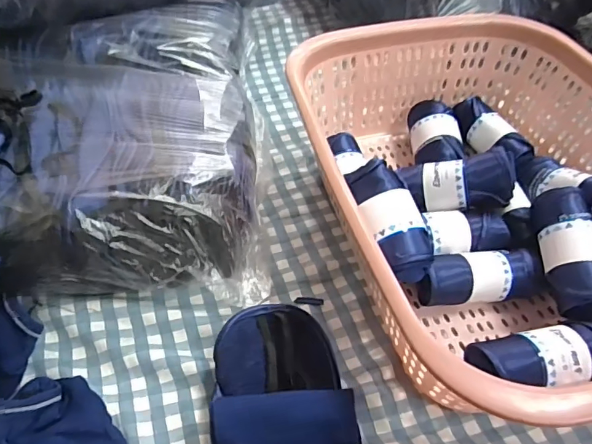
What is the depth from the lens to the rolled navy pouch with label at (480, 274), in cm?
36.6
